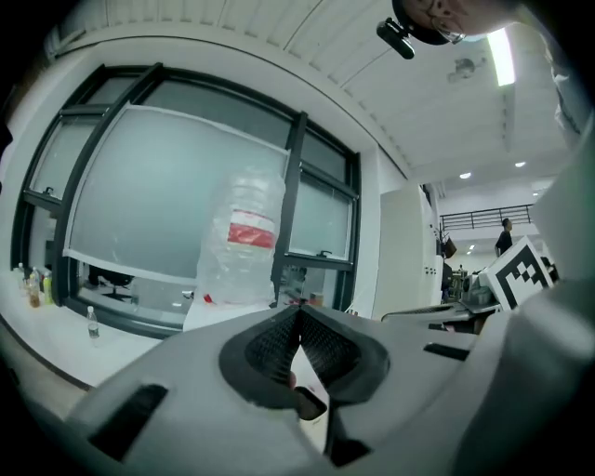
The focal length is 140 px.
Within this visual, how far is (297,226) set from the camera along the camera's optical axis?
3.889 feet

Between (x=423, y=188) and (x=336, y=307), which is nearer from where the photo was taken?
(x=336, y=307)

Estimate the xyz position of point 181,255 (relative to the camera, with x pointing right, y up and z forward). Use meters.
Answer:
(-0.727, -0.112, 0.731)

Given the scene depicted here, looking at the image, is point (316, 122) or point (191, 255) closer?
point (191, 255)

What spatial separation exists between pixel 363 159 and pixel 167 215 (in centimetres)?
209.3

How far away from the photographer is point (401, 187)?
5.835ft

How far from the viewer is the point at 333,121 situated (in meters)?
1.268

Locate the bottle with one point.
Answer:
[244,243]

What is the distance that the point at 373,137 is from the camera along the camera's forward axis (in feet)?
4.643

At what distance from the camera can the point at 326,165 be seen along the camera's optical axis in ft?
5.053

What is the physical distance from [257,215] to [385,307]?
1.348m

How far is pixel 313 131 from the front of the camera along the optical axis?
1384mm

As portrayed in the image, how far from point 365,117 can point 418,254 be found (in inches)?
63.99

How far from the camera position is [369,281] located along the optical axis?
127.4 centimetres

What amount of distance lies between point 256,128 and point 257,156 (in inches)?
13.88

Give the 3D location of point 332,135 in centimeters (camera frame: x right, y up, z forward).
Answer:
(41.9, 124.5, 146.6)

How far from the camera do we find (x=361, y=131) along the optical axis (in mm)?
1318

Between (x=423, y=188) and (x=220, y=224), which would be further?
(x=423, y=188)
